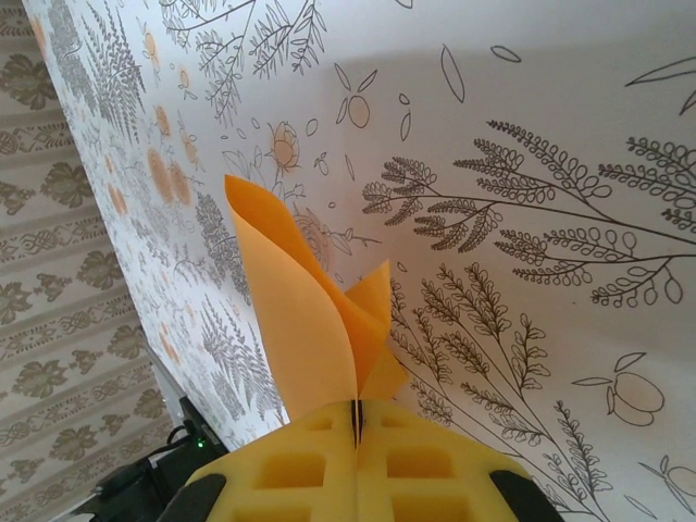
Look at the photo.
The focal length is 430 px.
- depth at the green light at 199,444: 51.6 cm
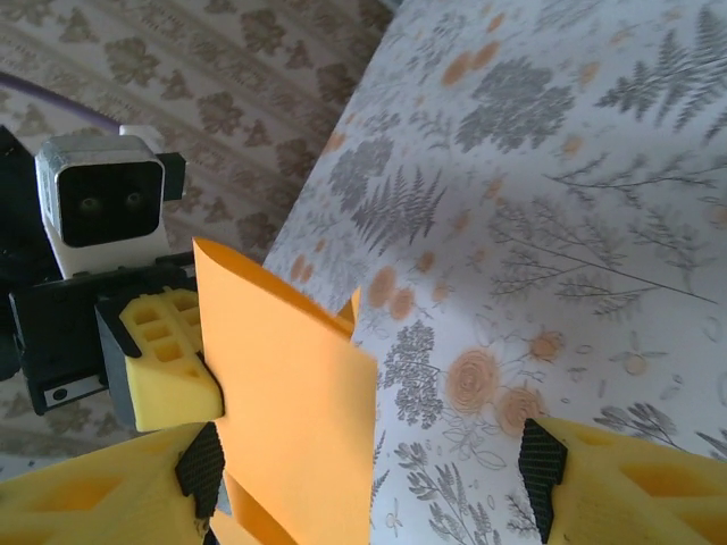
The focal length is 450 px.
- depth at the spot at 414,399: 31.1 cm
